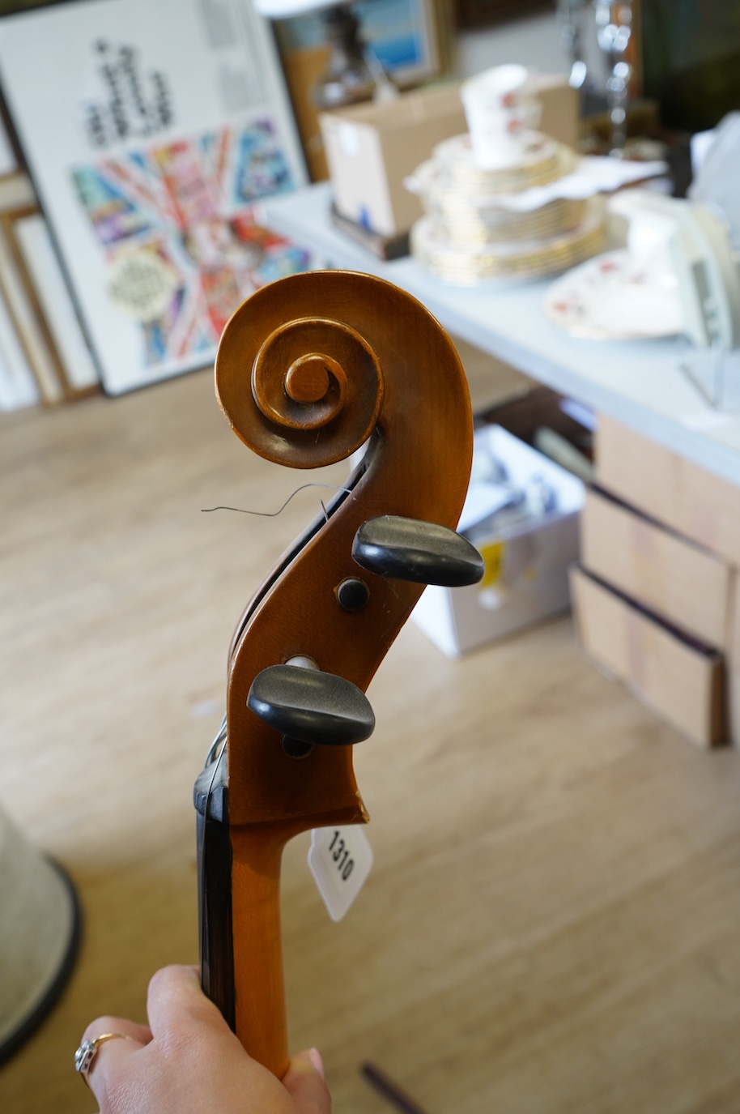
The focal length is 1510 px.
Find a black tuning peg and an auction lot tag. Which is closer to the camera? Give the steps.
Black tuning peg: pixel (416, 552), depth ≈ 47.4 cm
Auction lot tag: pixel (339, 866), depth ≈ 62.8 cm
Compare the depths: 47.4 < 62.8
Closer to the camera: black tuning peg
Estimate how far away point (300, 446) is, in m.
0.49
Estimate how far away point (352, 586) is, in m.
0.56
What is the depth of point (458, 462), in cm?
53.5
